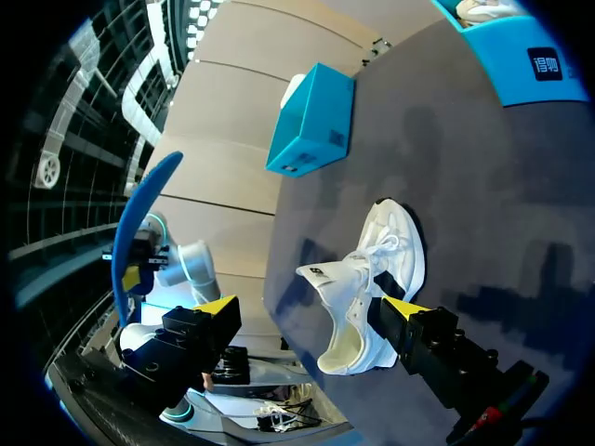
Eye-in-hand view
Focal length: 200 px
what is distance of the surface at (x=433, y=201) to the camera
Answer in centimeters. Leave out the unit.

25.7

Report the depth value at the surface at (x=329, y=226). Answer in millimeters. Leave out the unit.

523

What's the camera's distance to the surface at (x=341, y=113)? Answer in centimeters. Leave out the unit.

47.9

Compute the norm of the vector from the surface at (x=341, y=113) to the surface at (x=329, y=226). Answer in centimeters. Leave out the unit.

32.2

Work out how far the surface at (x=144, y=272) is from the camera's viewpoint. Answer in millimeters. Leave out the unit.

247

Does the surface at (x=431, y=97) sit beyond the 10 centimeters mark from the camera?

Yep

